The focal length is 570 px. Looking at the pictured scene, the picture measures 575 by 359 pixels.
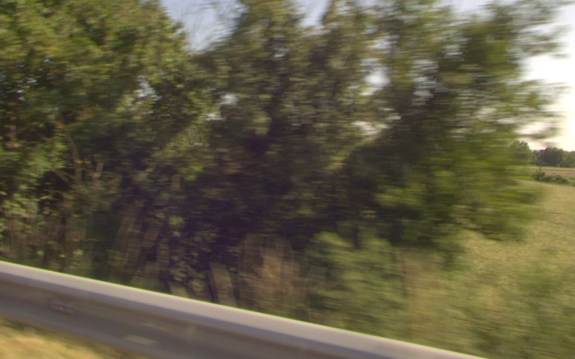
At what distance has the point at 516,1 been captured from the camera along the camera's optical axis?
6.03 meters

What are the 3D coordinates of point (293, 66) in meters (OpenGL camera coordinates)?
(0.09, 1.77, -9.21)

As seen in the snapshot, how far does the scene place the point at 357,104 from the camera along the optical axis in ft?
28.3

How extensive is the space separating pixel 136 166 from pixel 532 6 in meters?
6.03

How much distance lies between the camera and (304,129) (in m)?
8.24

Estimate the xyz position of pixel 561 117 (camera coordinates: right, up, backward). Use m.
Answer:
(3.11, 0.68, -6.52)

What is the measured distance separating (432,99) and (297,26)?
233 cm

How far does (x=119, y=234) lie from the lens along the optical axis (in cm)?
821

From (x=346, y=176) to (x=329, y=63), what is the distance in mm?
1919

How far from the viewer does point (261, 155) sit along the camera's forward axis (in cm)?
810

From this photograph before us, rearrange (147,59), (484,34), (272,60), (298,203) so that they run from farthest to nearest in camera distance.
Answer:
(147,59), (272,60), (298,203), (484,34)

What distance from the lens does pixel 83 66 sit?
7.85 meters

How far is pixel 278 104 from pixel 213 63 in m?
2.79

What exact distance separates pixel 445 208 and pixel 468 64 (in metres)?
1.48

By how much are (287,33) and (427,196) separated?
3064mm

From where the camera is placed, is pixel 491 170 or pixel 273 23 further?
pixel 273 23

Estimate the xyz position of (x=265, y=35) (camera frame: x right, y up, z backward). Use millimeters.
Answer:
(-324, 2003, -8163)

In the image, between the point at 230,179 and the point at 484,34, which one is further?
the point at 230,179

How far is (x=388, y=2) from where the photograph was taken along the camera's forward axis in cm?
679

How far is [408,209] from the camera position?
6299 mm

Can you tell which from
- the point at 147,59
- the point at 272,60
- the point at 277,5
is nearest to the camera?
the point at 277,5

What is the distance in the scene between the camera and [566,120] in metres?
6.42
